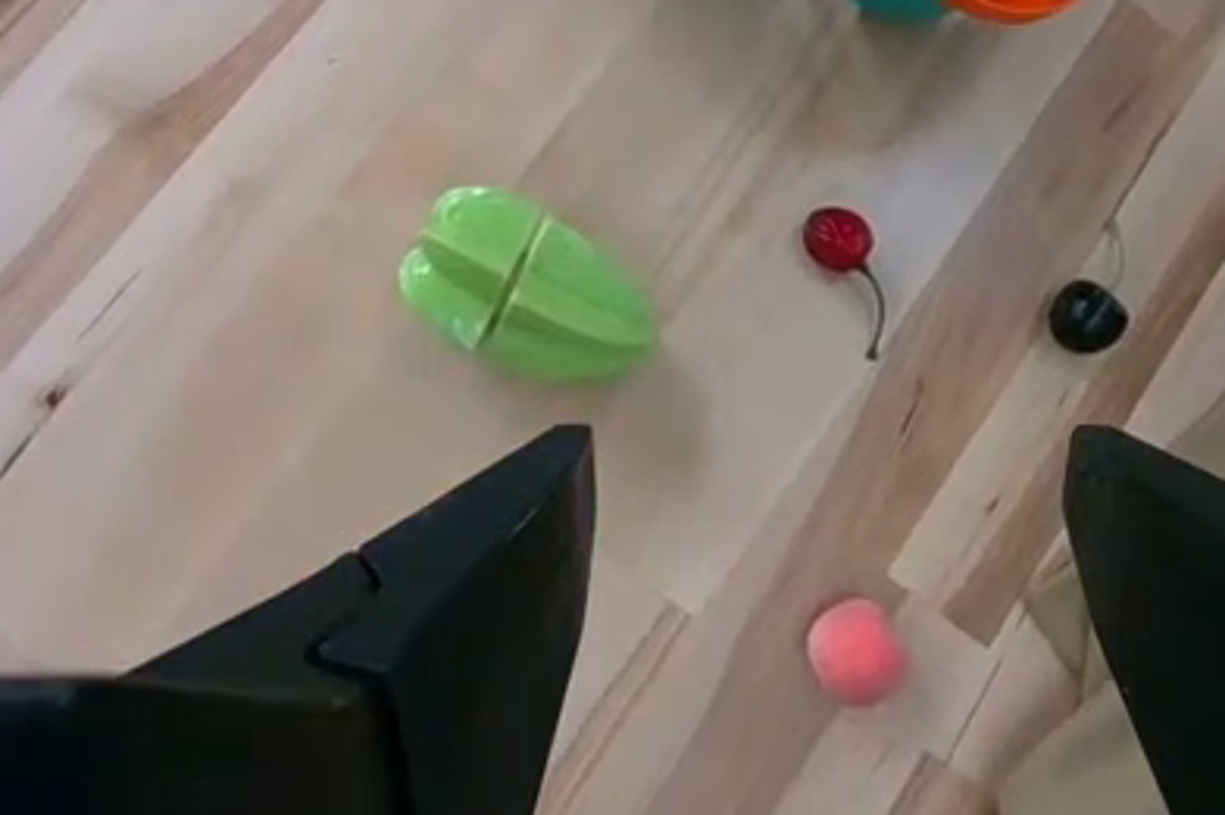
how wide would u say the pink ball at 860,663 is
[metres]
About 0.028 metres
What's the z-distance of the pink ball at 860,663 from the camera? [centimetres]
About 31.7 centimetres
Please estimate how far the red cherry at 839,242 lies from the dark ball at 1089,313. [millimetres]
About 91 millimetres
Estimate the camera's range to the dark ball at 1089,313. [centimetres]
About 35.1 centimetres
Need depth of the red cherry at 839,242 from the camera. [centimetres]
About 34.5 centimetres
